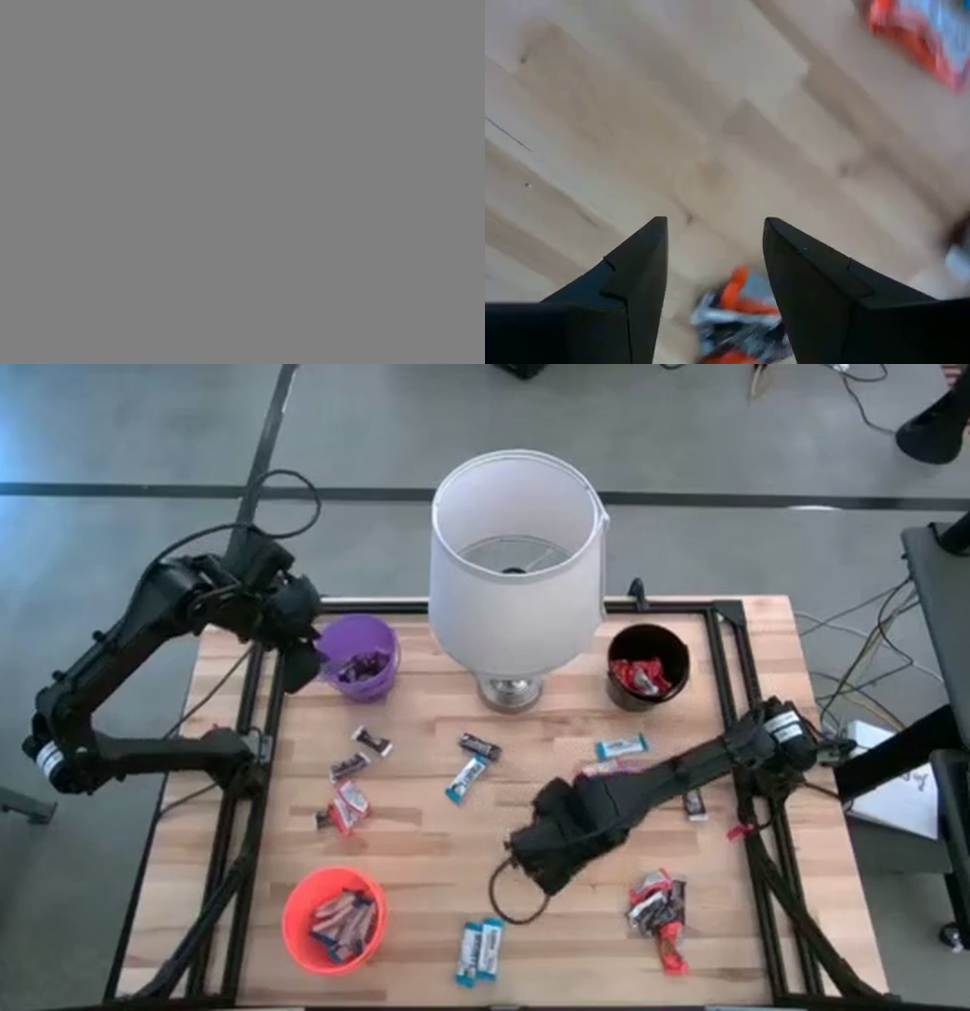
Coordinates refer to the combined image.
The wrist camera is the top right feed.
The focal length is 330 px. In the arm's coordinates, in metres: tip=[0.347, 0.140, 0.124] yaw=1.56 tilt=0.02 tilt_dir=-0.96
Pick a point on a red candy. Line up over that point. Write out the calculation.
Red candy: pixel (735, 304)
Spot straight below the gripper: (712, 139)
Gap right in the image ≈ 0.021 m
Gap up in the image ≈ -0.127 m
Image right, in the arm's axes = (cos(yaw), sin(yaw)) = (cos(1.56), sin(1.56)) = (0.011, 1.000)
Image up, in the arm's axes = (-sin(yaw), cos(yaw)) = (-1.000, 0.011)
Move = gap right × image right + gap up × image up = 0.021 × (0.011, 1.000) + (-0.127) × (-1.000, 0.011) = (0.127, 0.020) m
New position = tip + move = (0.347, 0.140) + (0.127, 0.020) = (0.474, 0.160) m
Distance to move = √(0.127² + 0.020²) = 0.129 m
Lined up before the move (within 0.02 m)? 0.129 ≥ 0.02, so no
